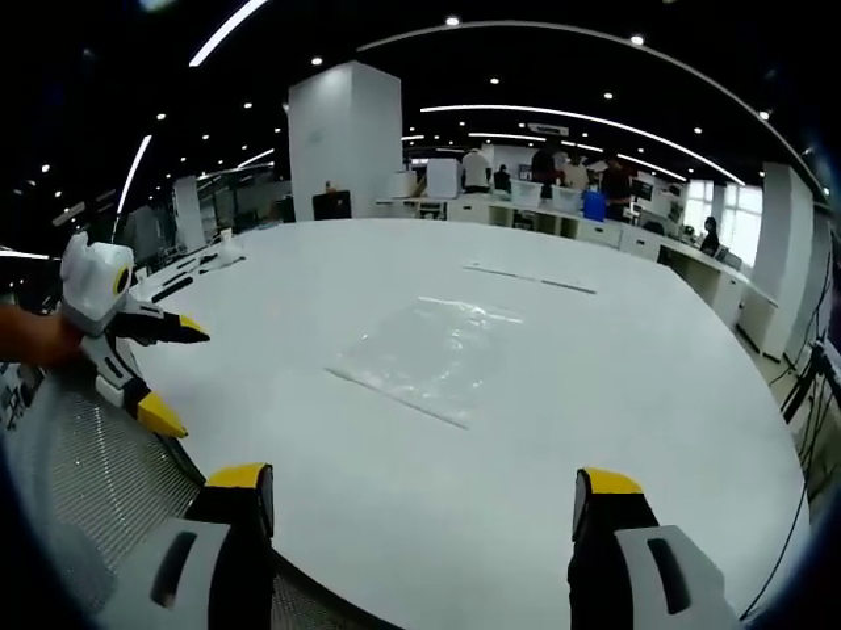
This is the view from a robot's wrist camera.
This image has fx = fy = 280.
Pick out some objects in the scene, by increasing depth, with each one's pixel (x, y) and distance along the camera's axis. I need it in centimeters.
- clear plastic bag: [434, 357]; 31.6 cm
- blue container: [594, 202]; 189.7 cm
- white plastic bin: [523, 192]; 205.1 cm
- white plastic bin: [565, 200]; 210.1 cm
- white box: [442, 176]; 220.8 cm
- white box: [402, 184]; 238.0 cm
- black monitor: [331, 205]; 240.7 cm

